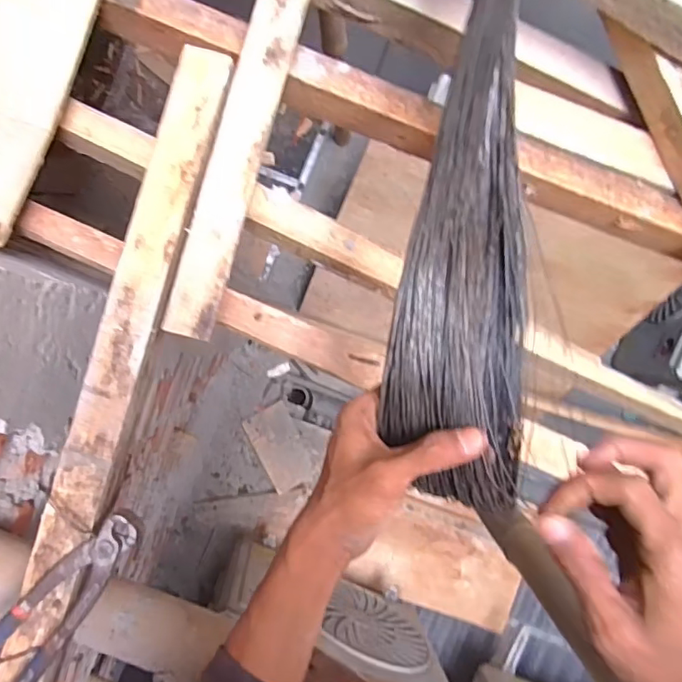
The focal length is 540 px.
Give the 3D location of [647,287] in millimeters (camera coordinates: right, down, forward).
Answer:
(1012, -179, 1937)

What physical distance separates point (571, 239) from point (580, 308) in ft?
0.897

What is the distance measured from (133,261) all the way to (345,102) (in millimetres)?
228

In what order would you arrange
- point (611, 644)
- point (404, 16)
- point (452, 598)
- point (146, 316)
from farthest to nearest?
point (452, 598) > point (404, 16) > point (146, 316) > point (611, 644)

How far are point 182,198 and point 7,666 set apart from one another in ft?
1.200

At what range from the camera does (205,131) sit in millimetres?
389

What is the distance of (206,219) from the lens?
15.14 inches

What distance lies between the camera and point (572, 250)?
79.79 inches

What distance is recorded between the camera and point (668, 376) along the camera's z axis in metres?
2.160

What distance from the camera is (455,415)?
30.7cm

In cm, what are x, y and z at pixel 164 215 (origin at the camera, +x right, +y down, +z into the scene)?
(-13.1, -9.3, 38.4)

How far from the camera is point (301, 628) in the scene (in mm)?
306

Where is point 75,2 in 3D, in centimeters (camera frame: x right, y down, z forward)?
(-21.4, -27.1, 40.9)

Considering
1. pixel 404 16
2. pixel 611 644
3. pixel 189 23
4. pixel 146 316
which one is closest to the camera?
pixel 611 644

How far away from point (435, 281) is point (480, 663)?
2018 millimetres

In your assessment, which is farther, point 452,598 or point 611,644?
point 452,598

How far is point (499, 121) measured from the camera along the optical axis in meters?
0.377

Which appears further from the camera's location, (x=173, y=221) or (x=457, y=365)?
(x=173, y=221)

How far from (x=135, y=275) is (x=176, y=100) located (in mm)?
133

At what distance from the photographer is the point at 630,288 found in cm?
198.5

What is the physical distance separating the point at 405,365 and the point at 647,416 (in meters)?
0.336

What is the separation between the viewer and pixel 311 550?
0.313 m

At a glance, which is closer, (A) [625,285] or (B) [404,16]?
(B) [404,16]
